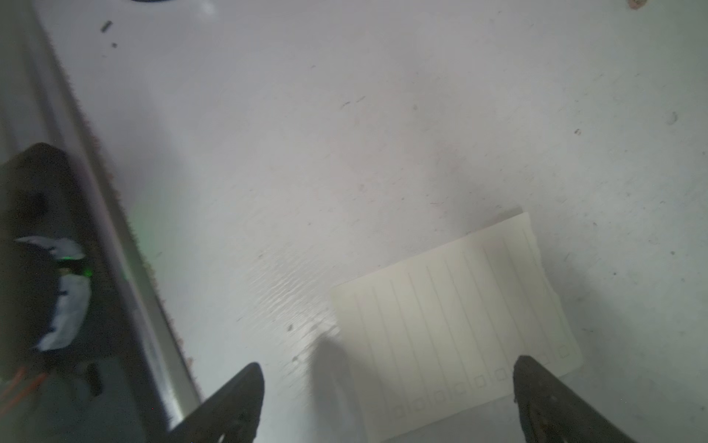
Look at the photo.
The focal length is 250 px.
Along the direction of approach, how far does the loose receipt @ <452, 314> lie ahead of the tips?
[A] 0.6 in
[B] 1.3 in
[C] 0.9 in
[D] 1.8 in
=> [B]
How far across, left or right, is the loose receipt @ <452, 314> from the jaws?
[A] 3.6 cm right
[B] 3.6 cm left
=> [A]
